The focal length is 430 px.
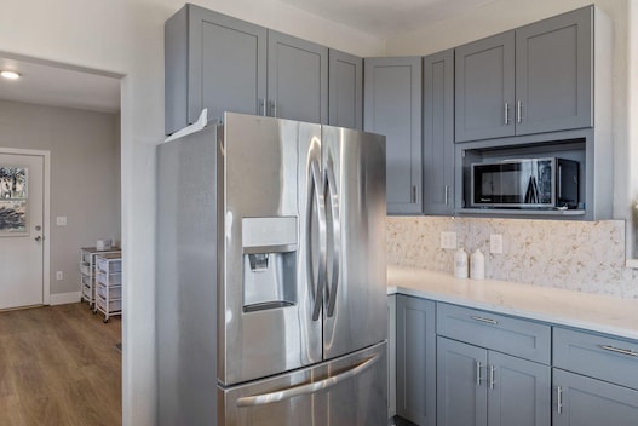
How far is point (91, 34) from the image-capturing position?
2.11 meters

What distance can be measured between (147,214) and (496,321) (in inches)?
74.6

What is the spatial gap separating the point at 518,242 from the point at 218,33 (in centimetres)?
217

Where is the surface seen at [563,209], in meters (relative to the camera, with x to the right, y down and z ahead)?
(1.25, -0.02, 2.21)

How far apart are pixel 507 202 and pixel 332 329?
3.98ft

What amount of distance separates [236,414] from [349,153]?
1242 millimetres

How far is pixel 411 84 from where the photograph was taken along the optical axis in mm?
2851

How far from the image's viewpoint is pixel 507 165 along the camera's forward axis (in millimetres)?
2384

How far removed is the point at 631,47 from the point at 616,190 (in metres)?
0.75

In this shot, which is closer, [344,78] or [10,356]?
[344,78]

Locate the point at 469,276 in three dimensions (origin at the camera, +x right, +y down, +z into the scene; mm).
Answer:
(1014, 427, 2929)

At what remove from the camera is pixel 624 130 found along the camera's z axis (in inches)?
88.6

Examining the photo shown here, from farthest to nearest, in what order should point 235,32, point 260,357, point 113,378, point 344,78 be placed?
point 113,378, point 344,78, point 235,32, point 260,357

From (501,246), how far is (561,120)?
0.93 m

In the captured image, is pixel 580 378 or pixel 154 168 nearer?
pixel 580 378

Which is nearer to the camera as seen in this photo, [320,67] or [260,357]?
[260,357]

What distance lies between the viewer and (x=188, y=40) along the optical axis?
6.85ft

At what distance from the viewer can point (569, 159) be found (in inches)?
94.3

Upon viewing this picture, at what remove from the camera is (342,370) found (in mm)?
2066

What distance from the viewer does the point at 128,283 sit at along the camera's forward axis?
2260 millimetres

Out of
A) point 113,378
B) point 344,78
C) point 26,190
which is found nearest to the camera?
point 344,78

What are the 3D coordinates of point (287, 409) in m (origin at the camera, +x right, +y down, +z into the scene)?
(-0.13, 0.84, 1.86)

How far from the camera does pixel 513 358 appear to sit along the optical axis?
2126 millimetres
